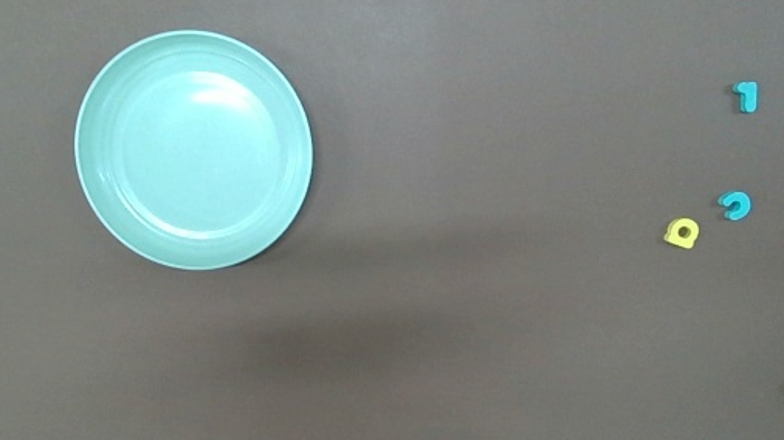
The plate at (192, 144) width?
About 19.7 cm.

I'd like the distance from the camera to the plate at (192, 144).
About 51.5 cm.

